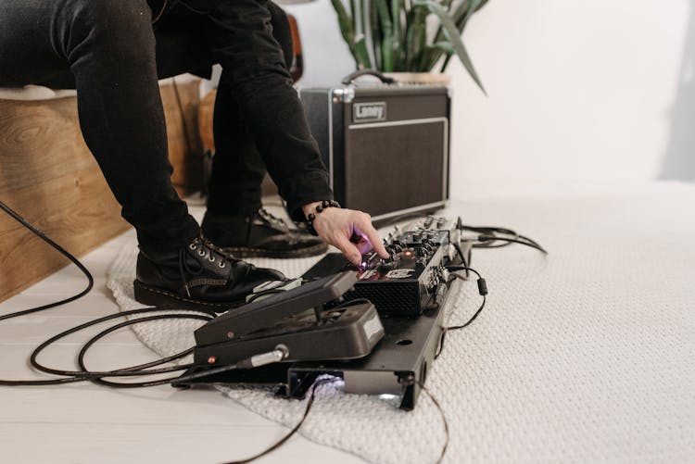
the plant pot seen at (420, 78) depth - 10.8 ft
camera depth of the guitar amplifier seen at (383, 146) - 9.4 ft
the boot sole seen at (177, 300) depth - 6.8 ft
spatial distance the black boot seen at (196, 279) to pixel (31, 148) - 1.9 ft
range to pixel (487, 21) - 12.1 ft
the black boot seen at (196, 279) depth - 6.7 ft
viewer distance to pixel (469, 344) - 6.2 ft
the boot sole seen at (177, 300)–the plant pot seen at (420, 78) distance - 4.8 ft
